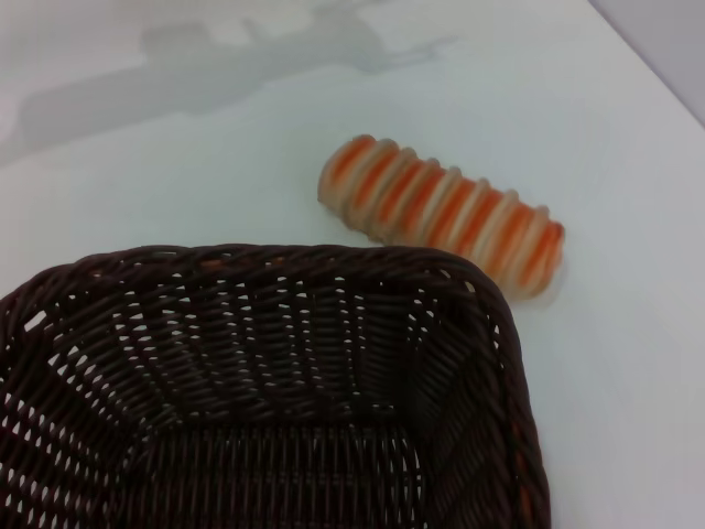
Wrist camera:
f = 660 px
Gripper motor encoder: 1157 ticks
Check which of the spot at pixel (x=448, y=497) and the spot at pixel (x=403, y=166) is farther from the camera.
the spot at pixel (x=403, y=166)
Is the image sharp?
No, it looks a little soft, especially away from the basket.
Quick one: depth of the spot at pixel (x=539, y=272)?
about 13.6 in
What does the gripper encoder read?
The gripper motor encoder reads 1157 ticks.
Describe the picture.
A dark woven basket sits on a white surface, with a ridged orange and cream item that looks like bread lying behind it and a shadow in the background.
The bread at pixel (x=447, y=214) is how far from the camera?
about 13.9 in
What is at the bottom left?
It is an empty dark brown woven basket.
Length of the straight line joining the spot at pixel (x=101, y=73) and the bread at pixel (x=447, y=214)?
about 10.6 in
